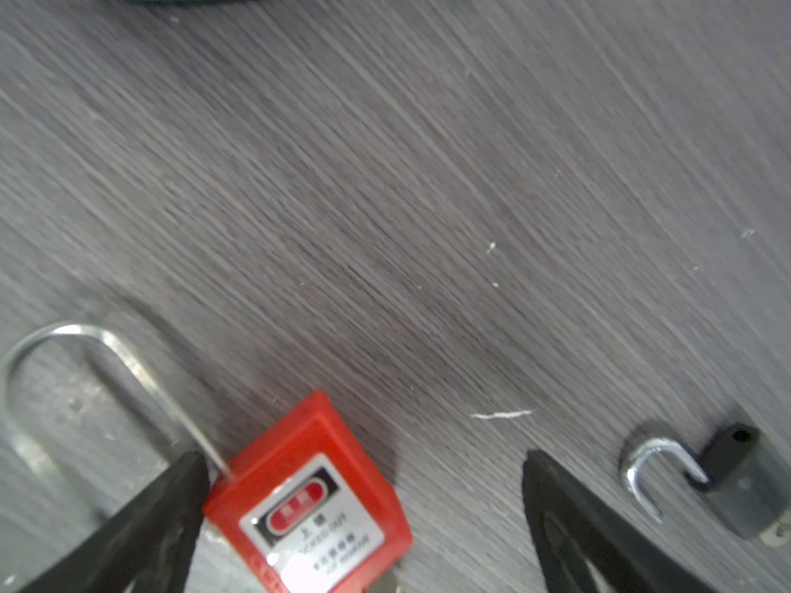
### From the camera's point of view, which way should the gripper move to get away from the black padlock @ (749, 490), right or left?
left

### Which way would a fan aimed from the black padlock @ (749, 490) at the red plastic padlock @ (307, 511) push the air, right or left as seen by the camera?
left

